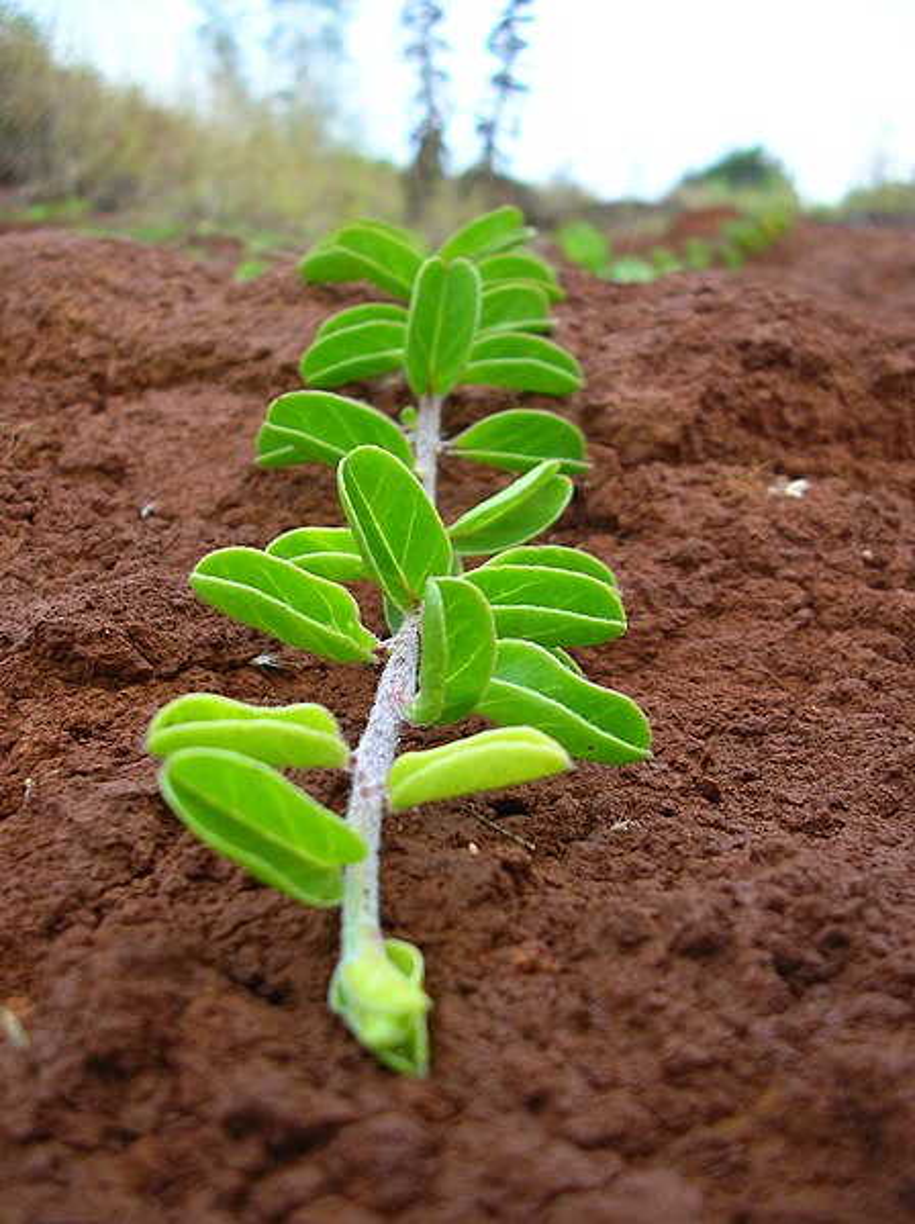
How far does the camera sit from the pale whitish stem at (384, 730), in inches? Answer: 13.6
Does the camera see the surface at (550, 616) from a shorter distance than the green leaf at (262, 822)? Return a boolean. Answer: false
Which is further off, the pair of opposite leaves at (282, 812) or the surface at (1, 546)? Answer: surface at (1, 546)
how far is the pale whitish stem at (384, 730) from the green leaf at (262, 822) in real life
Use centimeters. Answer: 5.1
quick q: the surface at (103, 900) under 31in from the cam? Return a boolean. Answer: true
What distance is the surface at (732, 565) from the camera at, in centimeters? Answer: 44.2
